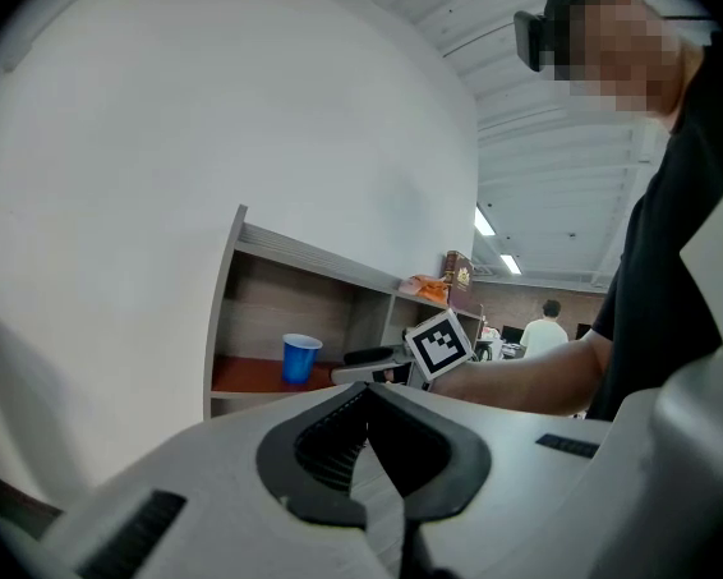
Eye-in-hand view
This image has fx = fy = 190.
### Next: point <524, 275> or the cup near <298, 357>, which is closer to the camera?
The cup near <298, 357>

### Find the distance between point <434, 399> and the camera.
Approx. 8.6 centimetres

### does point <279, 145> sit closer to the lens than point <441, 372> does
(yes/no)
No

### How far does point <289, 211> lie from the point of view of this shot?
Approx. 38.1 centimetres

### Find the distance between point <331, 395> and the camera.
Approx. 9.5 centimetres

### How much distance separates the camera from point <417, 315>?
Approx. 66.6 centimetres

